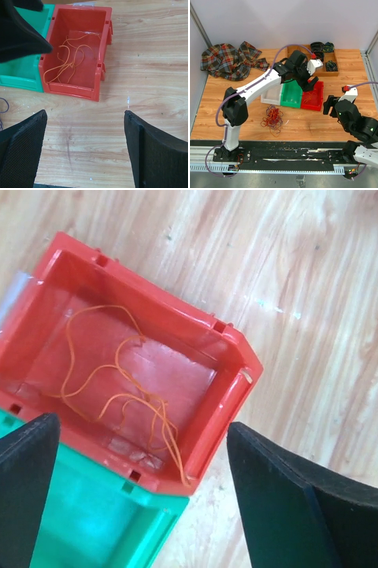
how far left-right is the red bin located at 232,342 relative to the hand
0.06 m to the right
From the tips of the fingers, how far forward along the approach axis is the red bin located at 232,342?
0.09 m
